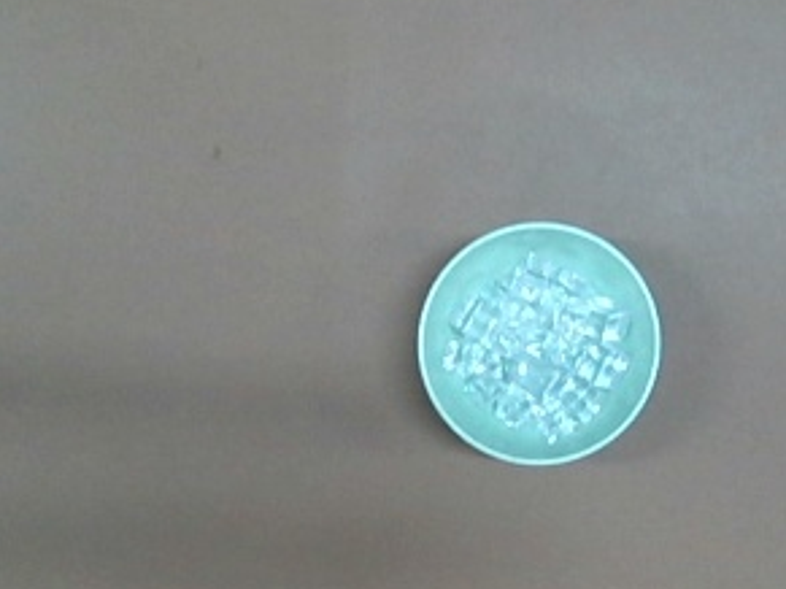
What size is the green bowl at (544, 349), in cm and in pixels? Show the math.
Physical span: about 14.1 cm
Edges: (417, 344), (663, 344)
Apparent span = 663 - 417 = 246 px
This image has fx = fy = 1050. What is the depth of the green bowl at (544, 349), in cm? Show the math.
Distance from the camera = focal length * physical span / apparent span = 1050 * 14.1 / 246 = 60.2 cm
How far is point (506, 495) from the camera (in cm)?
65.4
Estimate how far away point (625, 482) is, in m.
0.653
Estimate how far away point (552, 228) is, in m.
0.585
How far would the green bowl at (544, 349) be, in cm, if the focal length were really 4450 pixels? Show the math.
Distance from the camera = focal length * physical span / apparent span = 4450 * 14.1 / 246 = 255.1 cm
